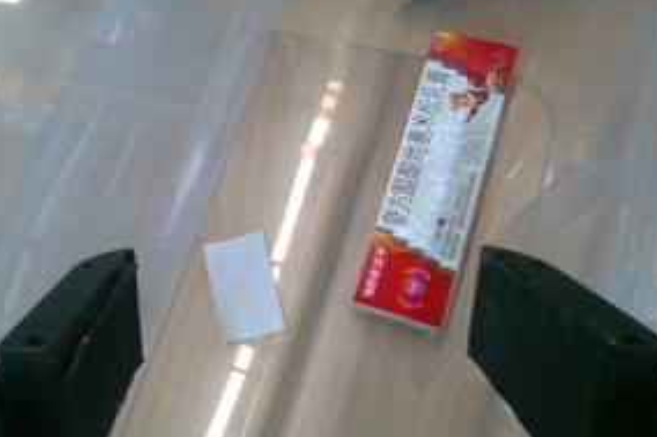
Prompt: Can the hand, opened 2 centimetres, get around the red-and-silver medicine carton?
Response: nope

Prompt: How far away does the red-and-silver medicine carton sit from the point where this was shot? Roughly is fine. Tell me briefly.
Response: Looks like 22 centimetres.

